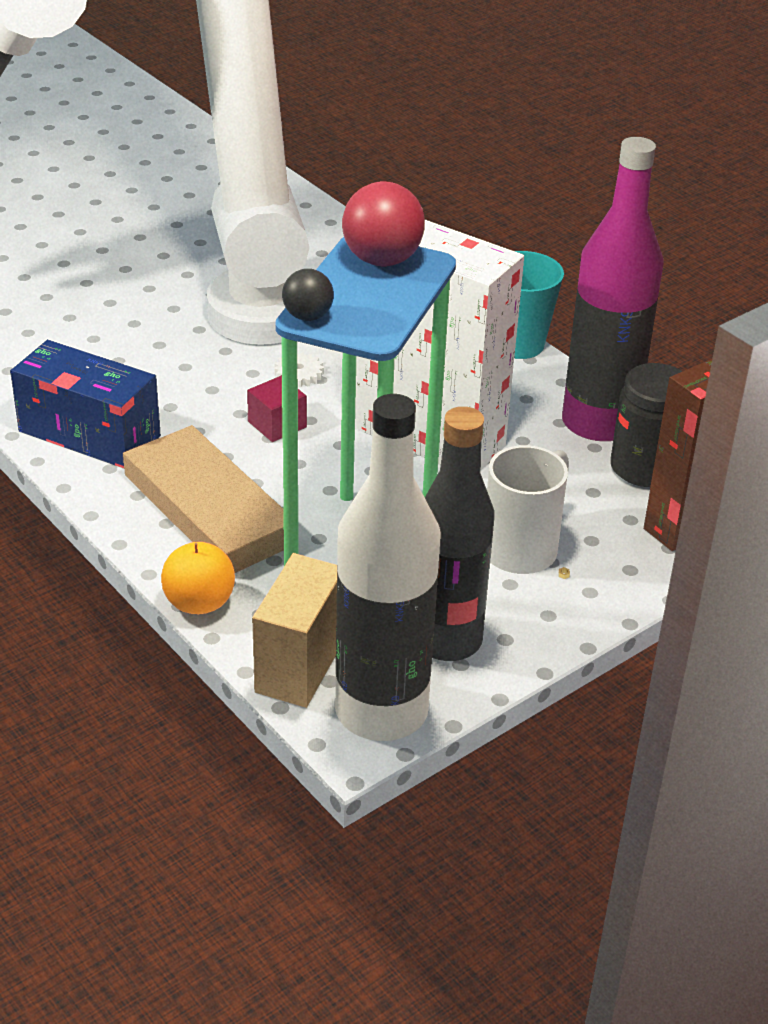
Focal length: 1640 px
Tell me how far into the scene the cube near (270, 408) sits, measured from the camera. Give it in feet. 5.1
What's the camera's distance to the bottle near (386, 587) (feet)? 3.9
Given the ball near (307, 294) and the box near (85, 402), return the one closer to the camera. ball
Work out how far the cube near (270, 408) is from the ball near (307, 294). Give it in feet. 1.1
